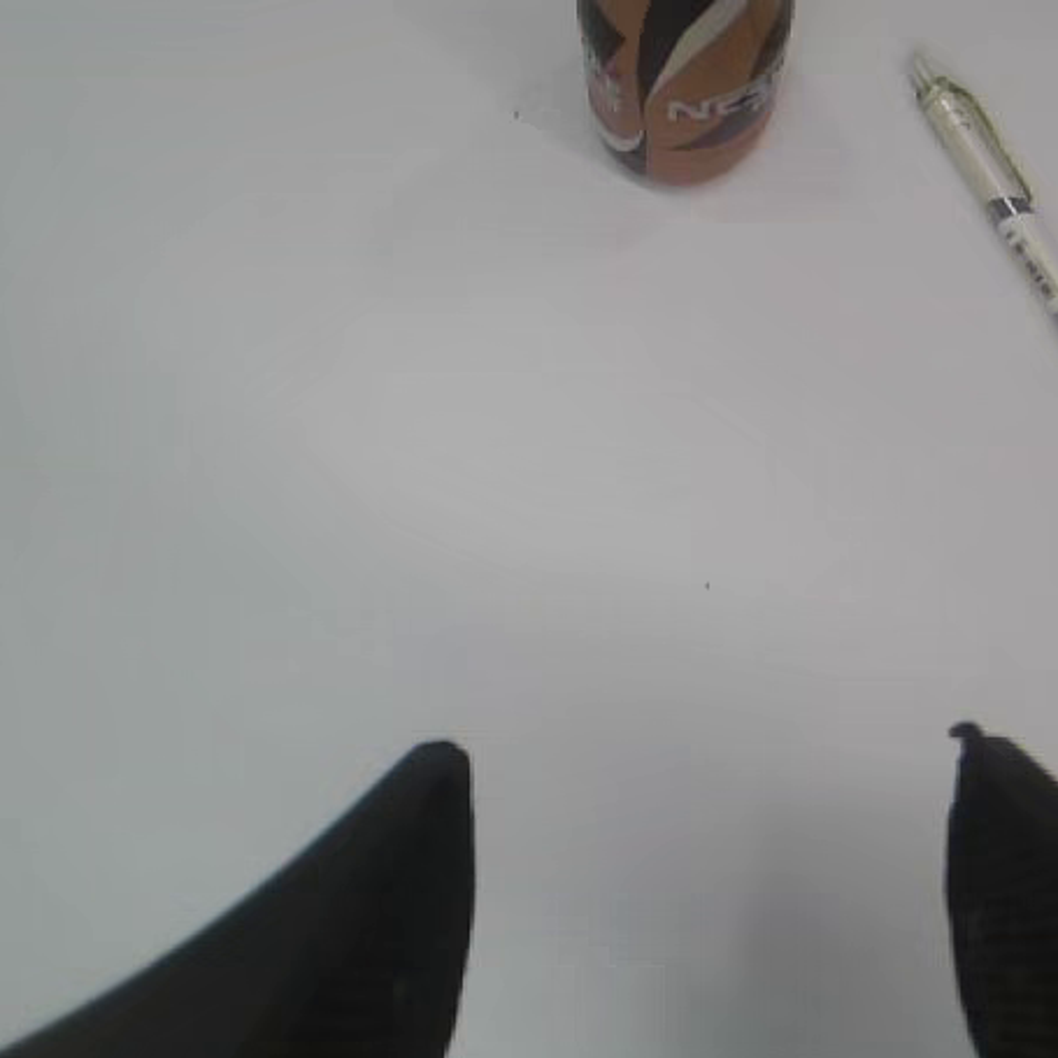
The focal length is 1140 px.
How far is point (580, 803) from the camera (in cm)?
35.5
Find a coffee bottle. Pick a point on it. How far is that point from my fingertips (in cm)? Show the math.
Where the fingertips would meet: at (715, 822), depth ≈ 12.0 cm
Coffee bottle: at (687, 82), depth ≈ 29.3 cm
Ahead = object depth - fingertip depth = 29.3 - 12.0 = 17.3 cm
Right of the fingertips ≈ -0.4 cm
Down from the fingertips ≈ -14.3 cm
Distance = √(ahead² + right² + down²) = √(17.3² + (-0.4)² + (-14.3)²) = 22.4 cm
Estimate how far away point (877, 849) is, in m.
0.359
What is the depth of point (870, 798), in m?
0.359
